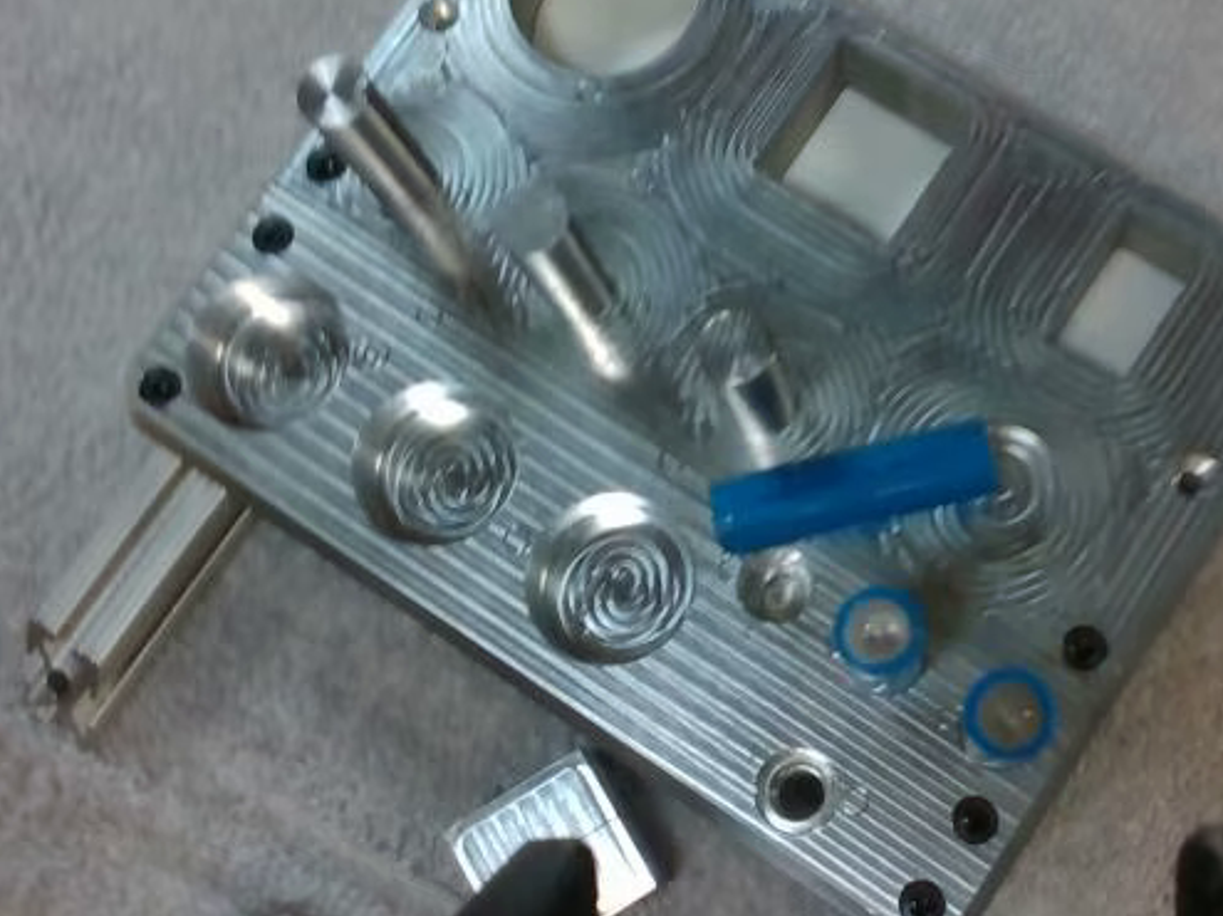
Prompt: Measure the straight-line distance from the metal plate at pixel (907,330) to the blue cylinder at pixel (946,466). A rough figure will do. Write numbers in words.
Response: four centimetres

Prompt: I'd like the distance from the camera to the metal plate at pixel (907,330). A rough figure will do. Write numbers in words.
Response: thirty-six centimetres

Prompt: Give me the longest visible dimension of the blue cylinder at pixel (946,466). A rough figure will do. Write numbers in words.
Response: six centimetres

